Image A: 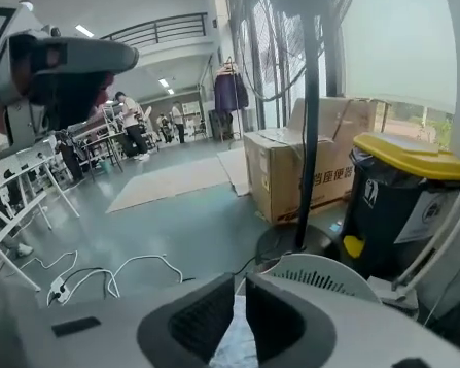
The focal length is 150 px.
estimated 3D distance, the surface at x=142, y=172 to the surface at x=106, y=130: 2.72 m.
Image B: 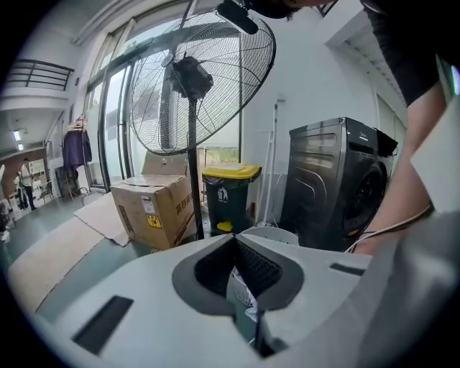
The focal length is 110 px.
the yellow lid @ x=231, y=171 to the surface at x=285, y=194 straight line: 0.48 m.
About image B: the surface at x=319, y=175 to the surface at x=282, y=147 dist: 0.63 m.
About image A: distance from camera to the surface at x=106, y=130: 3.56 m.
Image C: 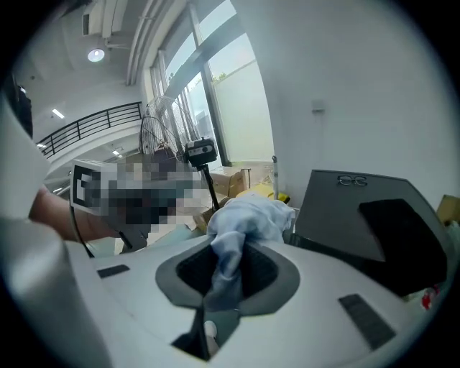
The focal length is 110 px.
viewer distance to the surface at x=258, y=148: 1.31 m.
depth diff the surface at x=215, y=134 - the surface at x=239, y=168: 0.24 m.
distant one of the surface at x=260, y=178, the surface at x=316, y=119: The surface at x=260, y=178.
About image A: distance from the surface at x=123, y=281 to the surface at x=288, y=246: 0.87 m.
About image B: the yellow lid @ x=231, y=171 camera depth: 0.68 m.
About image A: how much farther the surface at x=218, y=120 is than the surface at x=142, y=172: 1.21 m.
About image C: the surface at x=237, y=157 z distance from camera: 1.61 m.
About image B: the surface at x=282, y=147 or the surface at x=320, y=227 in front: The surface at x=320, y=227.
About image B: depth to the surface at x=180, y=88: 0.36 m.
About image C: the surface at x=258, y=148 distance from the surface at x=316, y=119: 0.78 m.
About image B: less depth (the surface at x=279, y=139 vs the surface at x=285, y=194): The surface at x=285, y=194.
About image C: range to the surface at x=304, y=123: 0.62 m.
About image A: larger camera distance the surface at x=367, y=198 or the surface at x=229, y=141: The surface at x=229, y=141.
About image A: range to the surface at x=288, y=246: 0.68 m.
